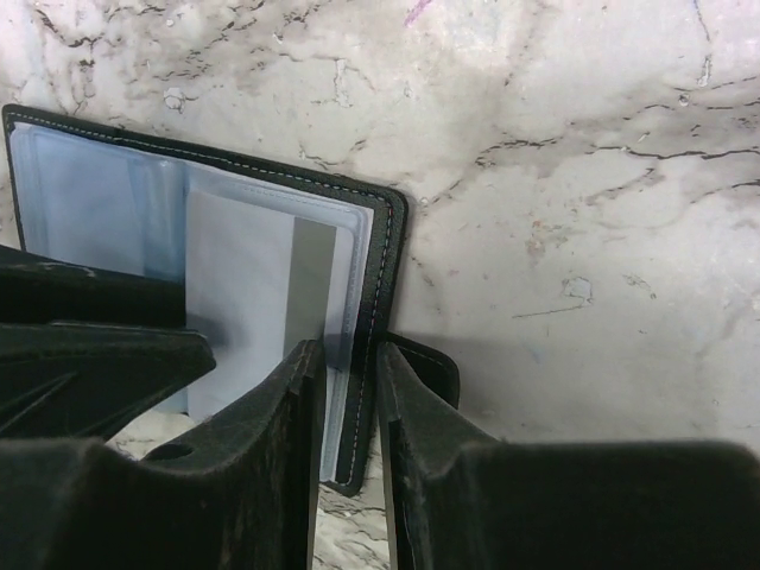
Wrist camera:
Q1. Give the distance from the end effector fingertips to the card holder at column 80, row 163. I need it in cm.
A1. That's about 11 cm.

